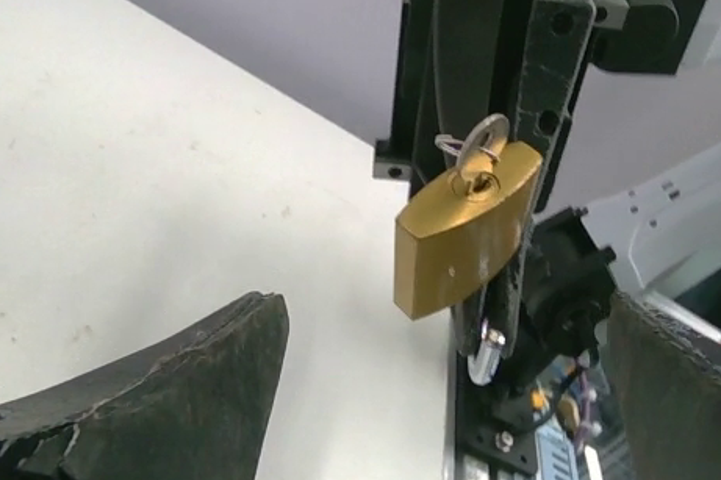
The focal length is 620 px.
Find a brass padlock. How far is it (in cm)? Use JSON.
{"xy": [459, 232], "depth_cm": 15.8}
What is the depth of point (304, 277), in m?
0.472
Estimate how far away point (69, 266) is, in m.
0.358
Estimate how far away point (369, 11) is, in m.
0.670
